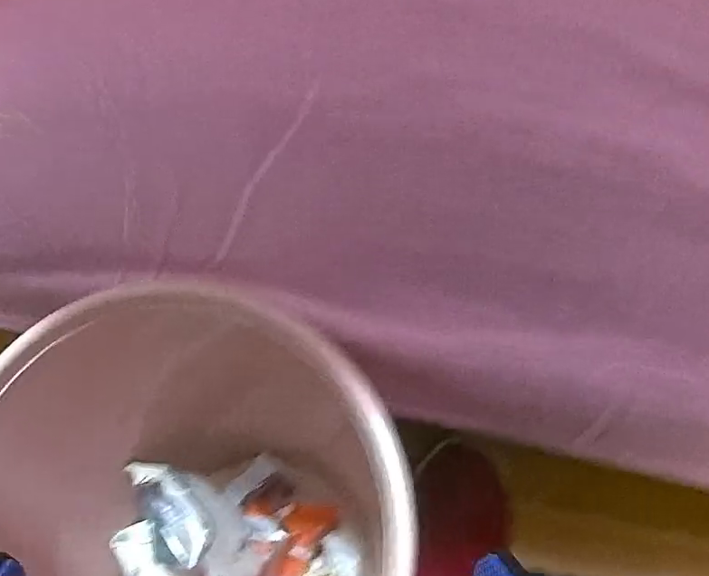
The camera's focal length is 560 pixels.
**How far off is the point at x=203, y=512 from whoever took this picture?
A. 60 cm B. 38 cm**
B

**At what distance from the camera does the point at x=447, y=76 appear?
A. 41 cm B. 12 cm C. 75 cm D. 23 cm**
B

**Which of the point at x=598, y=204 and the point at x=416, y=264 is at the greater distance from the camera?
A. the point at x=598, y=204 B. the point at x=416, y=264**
B

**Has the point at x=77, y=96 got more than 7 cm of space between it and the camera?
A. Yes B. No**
A

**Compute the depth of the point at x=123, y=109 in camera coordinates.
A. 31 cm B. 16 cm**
B

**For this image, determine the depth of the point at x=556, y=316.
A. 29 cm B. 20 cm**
B

